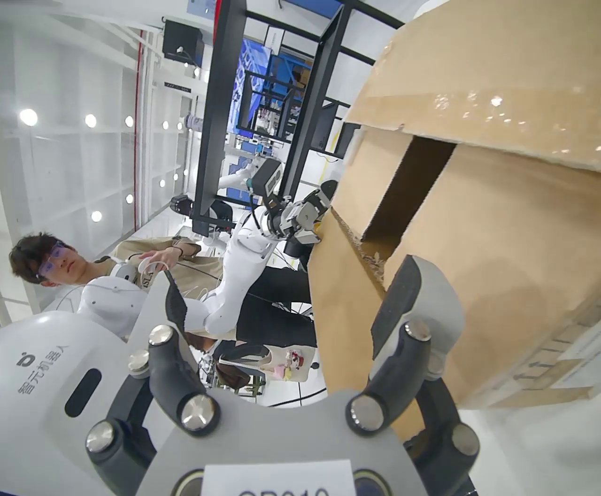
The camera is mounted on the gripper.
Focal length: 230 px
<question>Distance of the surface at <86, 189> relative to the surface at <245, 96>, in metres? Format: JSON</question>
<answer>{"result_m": 4.467}</answer>
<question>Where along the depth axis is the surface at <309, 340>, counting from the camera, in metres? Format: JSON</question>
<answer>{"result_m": 0.878}</answer>
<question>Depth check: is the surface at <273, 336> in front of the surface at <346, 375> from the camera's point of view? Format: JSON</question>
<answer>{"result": false}</answer>
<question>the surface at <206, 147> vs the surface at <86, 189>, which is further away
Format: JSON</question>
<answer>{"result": "surface at <86, 189>"}</answer>
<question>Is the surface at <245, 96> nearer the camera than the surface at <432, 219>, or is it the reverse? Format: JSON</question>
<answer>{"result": "surface at <432, 219>"}</answer>
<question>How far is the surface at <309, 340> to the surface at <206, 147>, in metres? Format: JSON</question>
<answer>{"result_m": 0.779}</answer>
